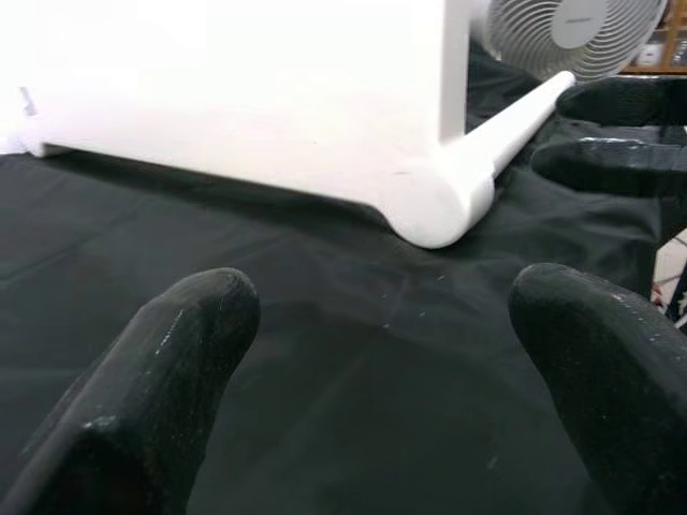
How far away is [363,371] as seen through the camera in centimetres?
17.7

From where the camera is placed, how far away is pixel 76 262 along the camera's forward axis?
0.273m

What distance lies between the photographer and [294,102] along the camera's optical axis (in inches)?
10.16

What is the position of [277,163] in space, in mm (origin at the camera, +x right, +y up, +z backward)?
(-47, 61, -289)

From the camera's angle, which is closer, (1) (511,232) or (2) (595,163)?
(2) (595,163)

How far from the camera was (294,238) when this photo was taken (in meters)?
0.270

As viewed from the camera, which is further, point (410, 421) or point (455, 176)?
point (455, 176)

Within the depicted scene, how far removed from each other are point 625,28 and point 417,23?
2.026 ft

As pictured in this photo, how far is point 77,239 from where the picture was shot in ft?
0.983

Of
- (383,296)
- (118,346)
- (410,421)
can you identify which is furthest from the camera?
(383,296)

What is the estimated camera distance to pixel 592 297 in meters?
0.074

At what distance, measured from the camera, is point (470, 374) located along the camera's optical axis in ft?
0.554

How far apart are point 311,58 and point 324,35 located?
0.59 inches

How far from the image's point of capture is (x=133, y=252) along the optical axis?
0.278 meters

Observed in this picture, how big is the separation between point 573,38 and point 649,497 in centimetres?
72.9

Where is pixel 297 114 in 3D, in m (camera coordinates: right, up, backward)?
(-0.030, 0.085, -0.261)

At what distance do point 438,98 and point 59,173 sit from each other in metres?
0.402

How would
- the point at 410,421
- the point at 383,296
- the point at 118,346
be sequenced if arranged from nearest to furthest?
the point at 118,346 → the point at 410,421 → the point at 383,296

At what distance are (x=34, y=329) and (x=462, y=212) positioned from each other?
22.8cm

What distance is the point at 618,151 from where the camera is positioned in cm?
17.0

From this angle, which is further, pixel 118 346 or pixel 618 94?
pixel 618 94

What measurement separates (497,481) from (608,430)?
6.9 centimetres

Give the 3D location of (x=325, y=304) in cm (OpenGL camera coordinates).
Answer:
(-1.1, -2.4, -21.6)
